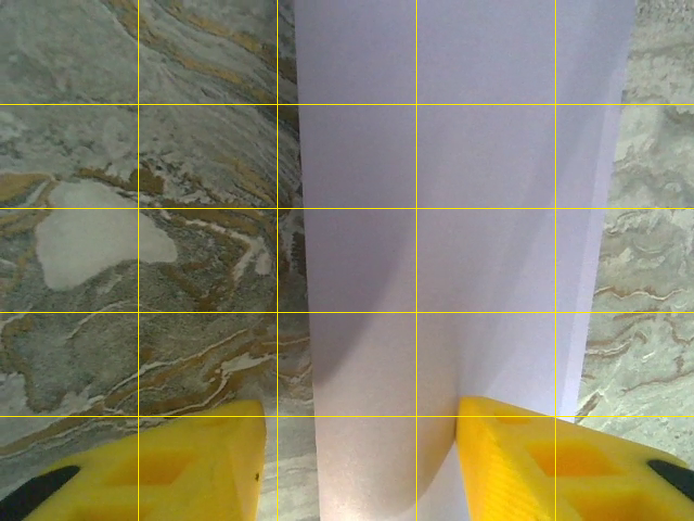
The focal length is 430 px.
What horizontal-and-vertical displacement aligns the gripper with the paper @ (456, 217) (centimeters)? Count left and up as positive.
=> -2.2, 3.9
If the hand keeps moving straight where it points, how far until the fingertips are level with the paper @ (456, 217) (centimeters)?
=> 2.2
